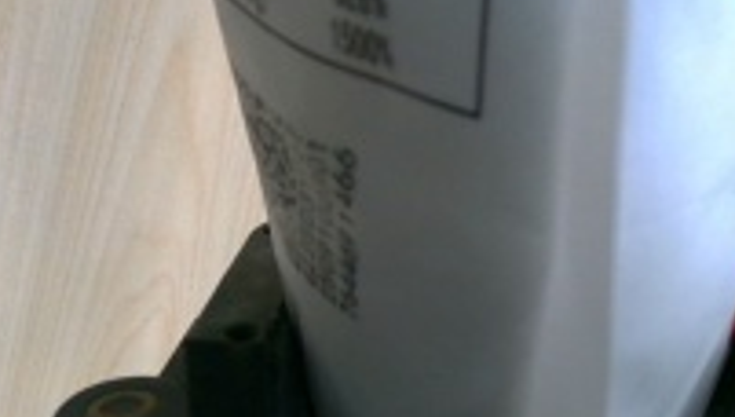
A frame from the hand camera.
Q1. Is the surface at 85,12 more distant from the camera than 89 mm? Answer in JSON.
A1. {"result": true}

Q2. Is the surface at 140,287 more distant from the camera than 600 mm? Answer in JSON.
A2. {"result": false}

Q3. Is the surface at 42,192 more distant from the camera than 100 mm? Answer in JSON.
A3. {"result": true}

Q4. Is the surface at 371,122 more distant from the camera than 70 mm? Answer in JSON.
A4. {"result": false}

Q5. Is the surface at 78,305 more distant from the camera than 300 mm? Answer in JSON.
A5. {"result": false}

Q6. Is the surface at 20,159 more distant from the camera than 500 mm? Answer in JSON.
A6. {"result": false}

